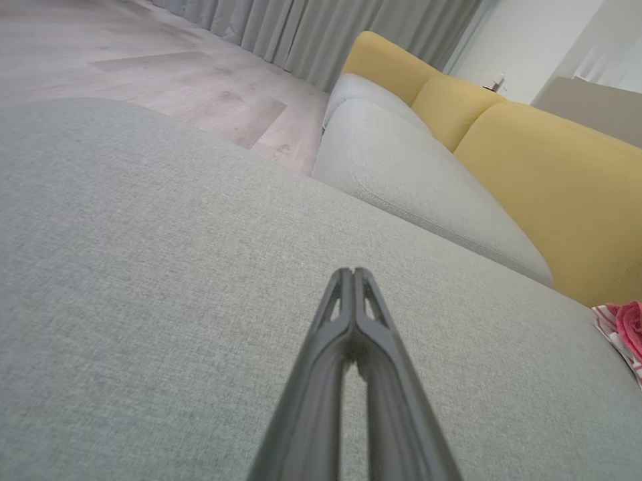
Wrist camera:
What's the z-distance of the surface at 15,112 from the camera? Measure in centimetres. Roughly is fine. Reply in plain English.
Looking through the camera, the surface at 15,112 is about 29 centimetres away.
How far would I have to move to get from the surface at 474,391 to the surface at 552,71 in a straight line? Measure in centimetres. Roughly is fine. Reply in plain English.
Measured point to point, the surface at 474,391 and the surface at 552,71 are 198 centimetres apart.
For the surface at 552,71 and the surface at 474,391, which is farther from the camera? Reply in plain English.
Between the surface at 552,71 and the surface at 474,391, the more distant from the lens is the surface at 552,71.
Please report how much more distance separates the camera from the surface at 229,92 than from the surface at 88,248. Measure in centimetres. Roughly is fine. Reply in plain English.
The surface at 229,92 is more remote from the camera than the surface at 88,248 by 171 centimetres.
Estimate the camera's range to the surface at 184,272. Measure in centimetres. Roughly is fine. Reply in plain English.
The distance between the camera and the surface at 184,272 comes out to 20 centimetres.
